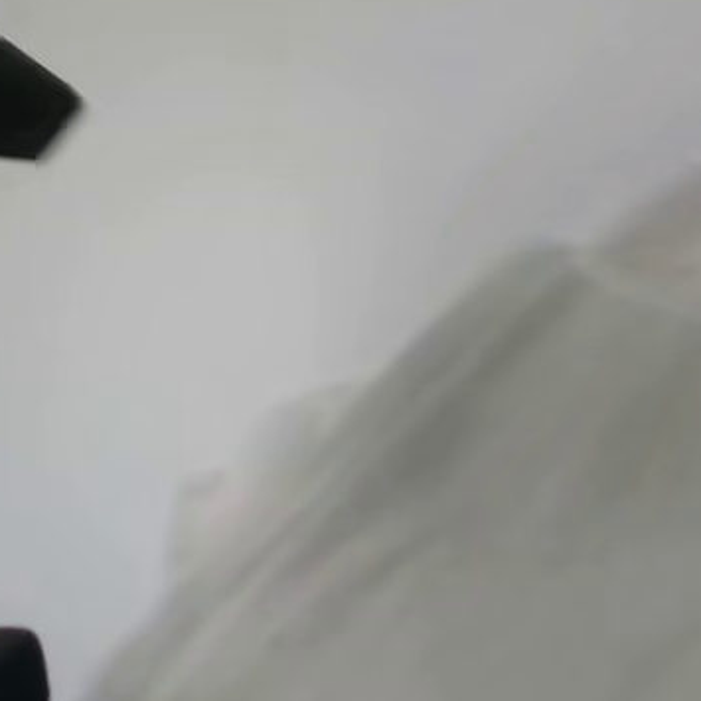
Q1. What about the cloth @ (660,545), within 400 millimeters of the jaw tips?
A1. yes

